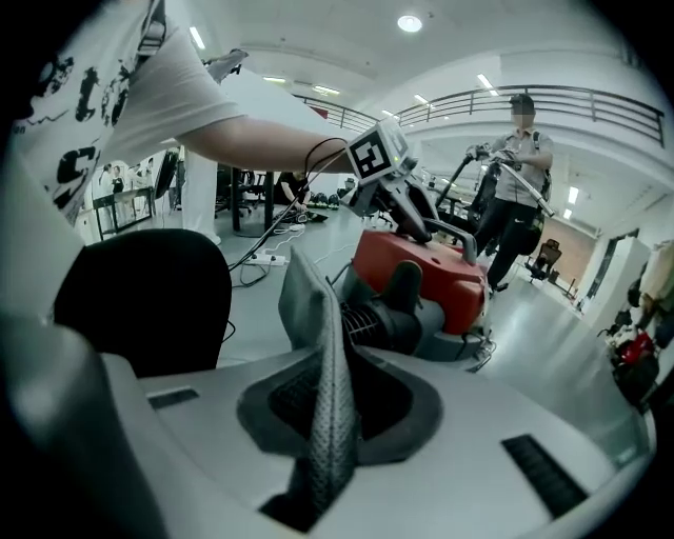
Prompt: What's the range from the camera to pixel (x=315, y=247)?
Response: 1377 millimetres

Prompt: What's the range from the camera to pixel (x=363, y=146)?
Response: 188 millimetres

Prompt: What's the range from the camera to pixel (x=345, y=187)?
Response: 6446 millimetres

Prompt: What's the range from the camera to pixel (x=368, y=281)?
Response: 217 millimetres

